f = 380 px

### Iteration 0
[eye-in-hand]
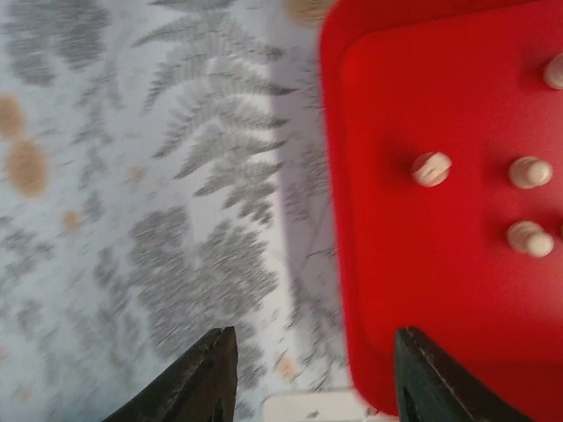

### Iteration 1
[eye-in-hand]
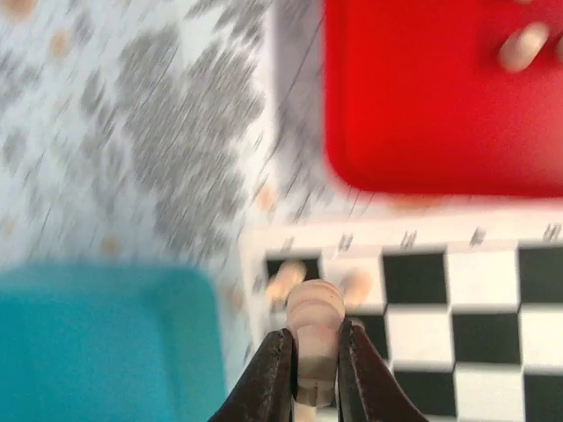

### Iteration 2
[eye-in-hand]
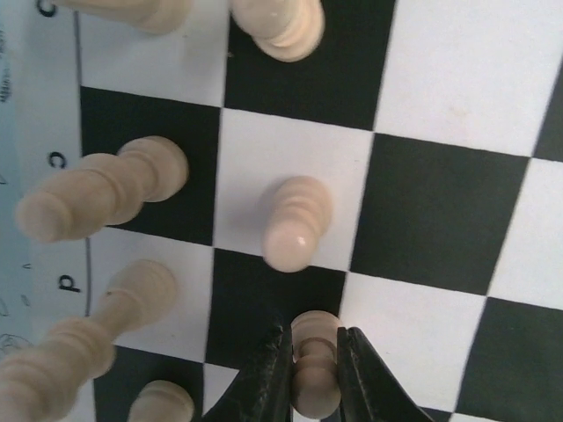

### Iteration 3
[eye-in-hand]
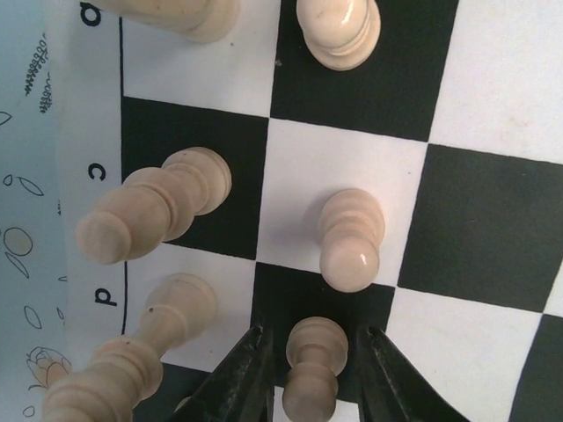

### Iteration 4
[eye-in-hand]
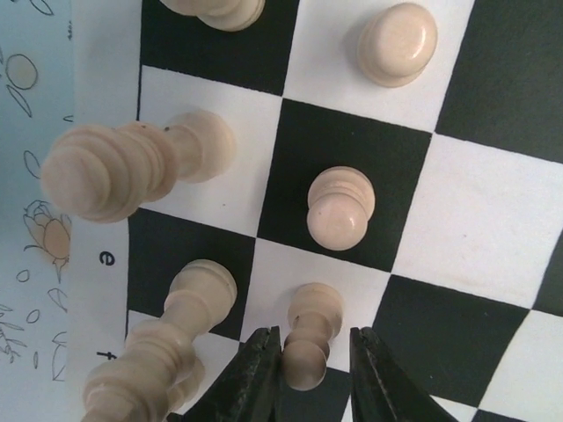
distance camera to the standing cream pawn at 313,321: 9.5 cm
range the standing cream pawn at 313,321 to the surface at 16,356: 11.7 cm
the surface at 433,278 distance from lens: 9.8 cm
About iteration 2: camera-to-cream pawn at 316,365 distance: 8.4 cm
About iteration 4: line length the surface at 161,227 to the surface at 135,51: 4.7 cm
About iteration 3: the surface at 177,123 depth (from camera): 9.5 cm
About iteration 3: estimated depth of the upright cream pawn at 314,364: 8.5 cm
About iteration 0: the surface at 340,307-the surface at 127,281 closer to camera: the surface at 340,307
